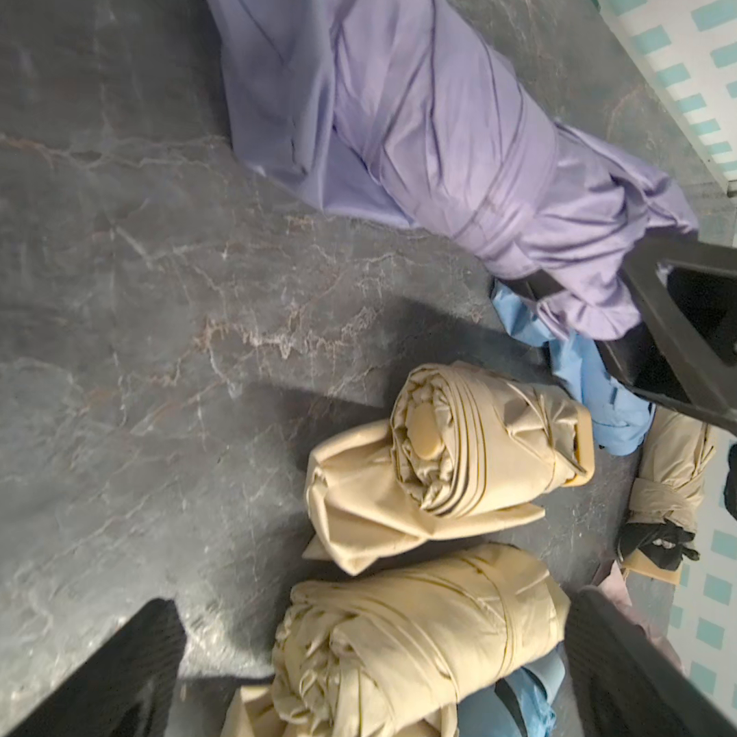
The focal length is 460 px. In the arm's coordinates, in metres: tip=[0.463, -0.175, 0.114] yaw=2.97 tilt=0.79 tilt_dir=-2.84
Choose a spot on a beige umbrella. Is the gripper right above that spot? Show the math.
Beige umbrella: at (415, 651)
Spot straight below the gripper: (191, 489)
Offset right in the picture ≈ 0.068 m
Offset up in the picture ≈ -0.068 m
Picture right, in the arm's axes = (cos(yaw), sin(yaw)) = (cos(2.97), sin(2.97)) = (-0.985, 0.171)
Picture up, in the arm's axes = (-sin(yaw), cos(yaw)) = (-0.171, -0.985)
Move = offset right × picture right + offset up × picture up = 0.068 × (-0.985, 0.171) + (-0.068) × (-0.171, -0.985) = (-0.055, 0.079) m
New position = tip + move = (0.463, -0.175) + (-0.055, 0.079) = (0.408, -0.096) m
Distance to move = √((-0.055)² + 0.079²) = 0.096 m
Lined up (within 0.02 m)? 0.096 ≥ 0.02, so no
